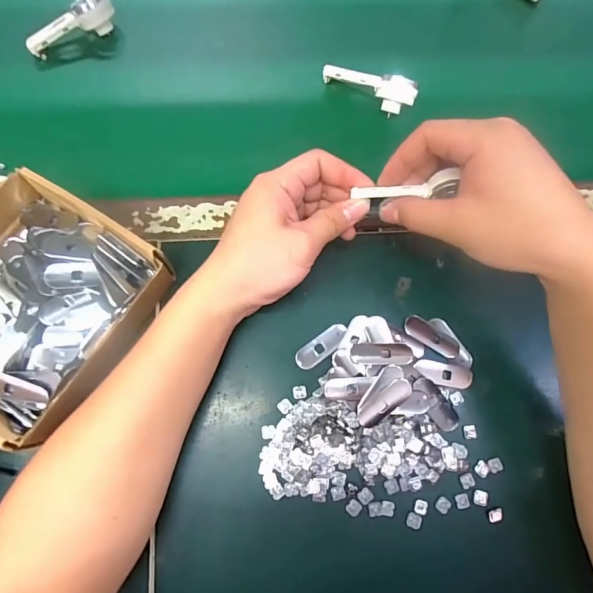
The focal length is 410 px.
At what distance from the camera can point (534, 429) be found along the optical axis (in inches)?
13.74

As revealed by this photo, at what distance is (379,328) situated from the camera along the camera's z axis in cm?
34.8

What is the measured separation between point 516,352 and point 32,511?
1.240 ft

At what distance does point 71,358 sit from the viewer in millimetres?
314

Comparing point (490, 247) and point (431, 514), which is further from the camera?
point (431, 514)

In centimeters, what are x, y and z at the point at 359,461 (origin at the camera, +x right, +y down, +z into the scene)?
(5.0, 13.2, 32.9)

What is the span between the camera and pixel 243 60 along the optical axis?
0.734m

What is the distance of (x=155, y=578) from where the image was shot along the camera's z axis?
30.7 centimetres

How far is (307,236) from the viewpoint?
291 millimetres

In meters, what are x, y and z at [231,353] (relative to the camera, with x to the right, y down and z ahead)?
(-0.055, 0.049, 0.353)

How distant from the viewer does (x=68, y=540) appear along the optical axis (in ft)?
0.797

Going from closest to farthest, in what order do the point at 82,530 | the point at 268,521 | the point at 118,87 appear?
the point at 82,530
the point at 268,521
the point at 118,87

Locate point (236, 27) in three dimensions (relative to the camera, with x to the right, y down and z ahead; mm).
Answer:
(-102, -462, 711)

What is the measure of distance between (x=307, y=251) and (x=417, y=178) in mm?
100

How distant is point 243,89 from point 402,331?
0.606m

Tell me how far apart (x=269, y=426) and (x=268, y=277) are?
0.127 metres

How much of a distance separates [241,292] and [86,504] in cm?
16.1

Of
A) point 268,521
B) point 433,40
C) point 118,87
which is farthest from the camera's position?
point 118,87

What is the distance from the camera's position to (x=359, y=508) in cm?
32.3

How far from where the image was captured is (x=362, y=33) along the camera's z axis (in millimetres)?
596

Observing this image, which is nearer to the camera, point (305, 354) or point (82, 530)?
point (82, 530)

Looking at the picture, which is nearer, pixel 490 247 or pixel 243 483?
pixel 490 247

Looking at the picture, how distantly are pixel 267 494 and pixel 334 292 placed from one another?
17.1 cm
